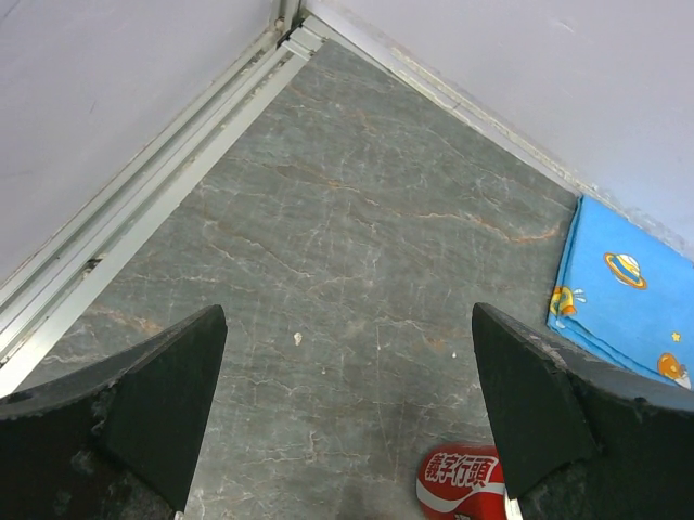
(1) How far does the red cans near <461, 482> lie from the point of view of this shot? A rough figure will do.
Solution: The depth is 27 cm.
(2) What's the camera depth reading for point <74, 280>? A rough figure will do.
Solution: That's 32 cm.
(3) Where along the depth axis is point <510, 182>, counting from the camera? A rough figure will do.
Solution: I'd say 49 cm.
(4) What is the distance between the camera and point <504, 68>? A rough figure will do.
Solution: I'd say 45 cm.
(5) Quick sanity check: point <322, 498> more than 50 cm out from the camera? True or false?
Solution: False
(6) Looking at this photo, what's the depth of point <375, 462>? A rough figure will do.
Solution: Approximately 33 cm.
